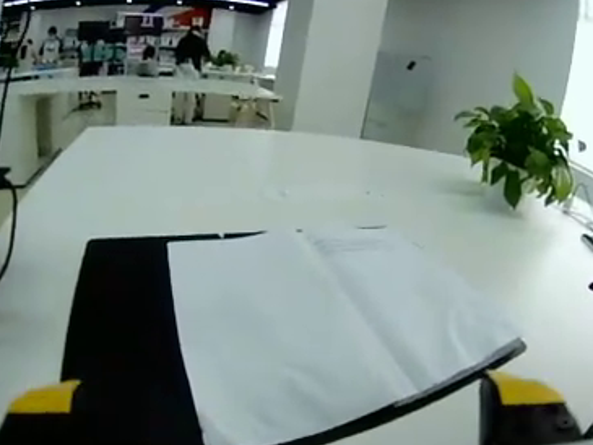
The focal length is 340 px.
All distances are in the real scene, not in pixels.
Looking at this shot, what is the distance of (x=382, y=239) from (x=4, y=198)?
2.589 meters

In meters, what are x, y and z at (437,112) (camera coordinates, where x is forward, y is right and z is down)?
(2.986, 1.366, -1.059)

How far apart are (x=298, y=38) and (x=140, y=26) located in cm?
285.9

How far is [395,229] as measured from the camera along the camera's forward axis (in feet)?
1.890

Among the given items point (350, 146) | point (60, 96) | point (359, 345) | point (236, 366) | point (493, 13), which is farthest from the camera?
point (60, 96)

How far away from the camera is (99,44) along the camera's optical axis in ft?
13.661

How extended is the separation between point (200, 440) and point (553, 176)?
107.6 centimetres

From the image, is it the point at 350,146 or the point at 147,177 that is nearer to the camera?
the point at 147,177

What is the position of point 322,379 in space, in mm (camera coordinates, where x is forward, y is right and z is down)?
(270, 23, 133)

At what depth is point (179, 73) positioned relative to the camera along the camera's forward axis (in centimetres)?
300.1

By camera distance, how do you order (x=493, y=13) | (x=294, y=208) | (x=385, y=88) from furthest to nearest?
(x=385, y=88) > (x=493, y=13) > (x=294, y=208)

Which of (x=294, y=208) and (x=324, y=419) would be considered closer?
(x=324, y=419)

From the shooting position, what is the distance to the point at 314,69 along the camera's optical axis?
276.9cm

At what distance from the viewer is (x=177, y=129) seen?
1.021 metres

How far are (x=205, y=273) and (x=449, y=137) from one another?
3045mm

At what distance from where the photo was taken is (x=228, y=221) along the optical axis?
514 millimetres

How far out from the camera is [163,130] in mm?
971

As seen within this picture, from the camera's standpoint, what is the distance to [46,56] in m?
3.928

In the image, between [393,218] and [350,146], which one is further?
[350,146]

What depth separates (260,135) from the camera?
1070 millimetres

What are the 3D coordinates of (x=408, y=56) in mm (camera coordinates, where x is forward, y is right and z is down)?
(3251, 1221, -1800)

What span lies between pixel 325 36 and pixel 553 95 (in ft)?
6.413

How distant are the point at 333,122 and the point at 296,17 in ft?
3.540
